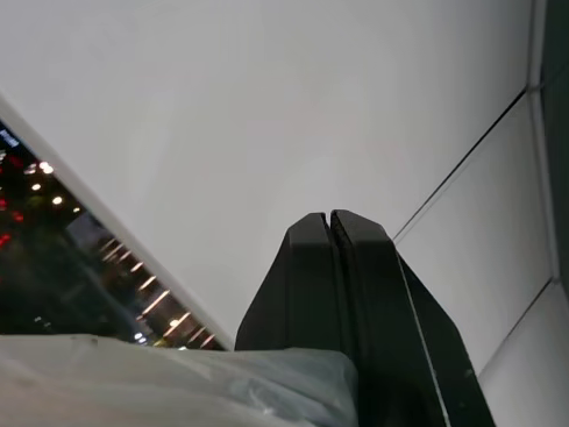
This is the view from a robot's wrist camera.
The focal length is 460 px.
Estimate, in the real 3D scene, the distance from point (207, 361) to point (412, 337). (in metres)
~0.029 metres
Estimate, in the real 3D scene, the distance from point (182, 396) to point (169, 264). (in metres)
~0.955 metres
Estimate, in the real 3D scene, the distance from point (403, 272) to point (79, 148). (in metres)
~0.854 metres
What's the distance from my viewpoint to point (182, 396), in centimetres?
Depth: 6.0 centimetres.
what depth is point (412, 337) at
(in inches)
About 2.5 inches from the camera.
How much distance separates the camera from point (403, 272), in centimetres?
Estimated at 7.3 centimetres.
